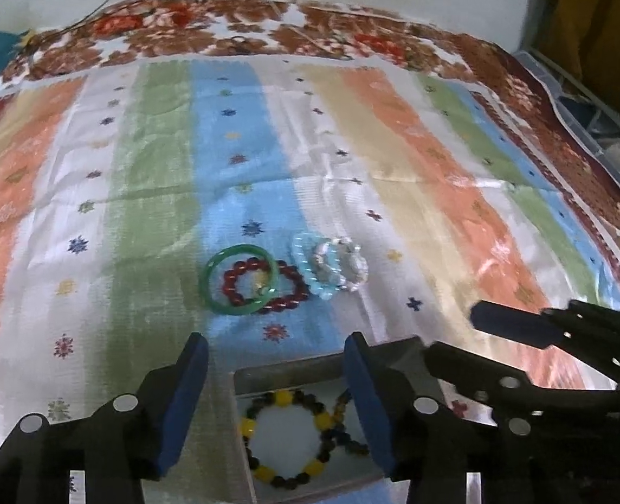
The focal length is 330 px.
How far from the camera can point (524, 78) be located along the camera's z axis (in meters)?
0.884

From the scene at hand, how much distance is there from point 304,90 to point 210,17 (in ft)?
1.408

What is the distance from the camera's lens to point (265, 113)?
0.481m

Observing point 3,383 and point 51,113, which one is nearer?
point 3,383

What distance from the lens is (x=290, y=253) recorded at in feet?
1.100

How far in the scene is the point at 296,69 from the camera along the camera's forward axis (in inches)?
24.05

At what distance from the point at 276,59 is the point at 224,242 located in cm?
50.5

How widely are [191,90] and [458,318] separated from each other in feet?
1.705

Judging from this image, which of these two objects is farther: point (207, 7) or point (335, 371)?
point (207, 7)

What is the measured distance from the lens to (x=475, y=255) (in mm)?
392

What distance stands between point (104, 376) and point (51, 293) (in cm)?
10.6

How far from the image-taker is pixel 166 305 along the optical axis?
272 millimetres

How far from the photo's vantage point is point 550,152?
72.5 centimetres

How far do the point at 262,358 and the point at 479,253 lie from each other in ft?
1.001

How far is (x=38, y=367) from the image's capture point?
19.9 centimetres

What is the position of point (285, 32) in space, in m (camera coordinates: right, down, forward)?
(-0.046, -0.546, 0.699)

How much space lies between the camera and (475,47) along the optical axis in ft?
2.883

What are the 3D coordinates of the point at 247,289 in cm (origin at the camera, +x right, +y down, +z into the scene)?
(-5.8, 3.5, 30.3)

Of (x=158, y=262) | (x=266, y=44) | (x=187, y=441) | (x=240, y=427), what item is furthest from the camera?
(x=266, y=44)

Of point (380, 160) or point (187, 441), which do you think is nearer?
point (187, 441)

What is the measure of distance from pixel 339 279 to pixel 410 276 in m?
0.084

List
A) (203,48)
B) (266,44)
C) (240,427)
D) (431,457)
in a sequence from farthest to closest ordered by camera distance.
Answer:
1. (266,44)
2. (203,48)
3. (240,427)
4. (431,457)

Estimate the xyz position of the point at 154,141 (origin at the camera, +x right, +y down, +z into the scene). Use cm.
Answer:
(-20.8, -15.2, 40.0)
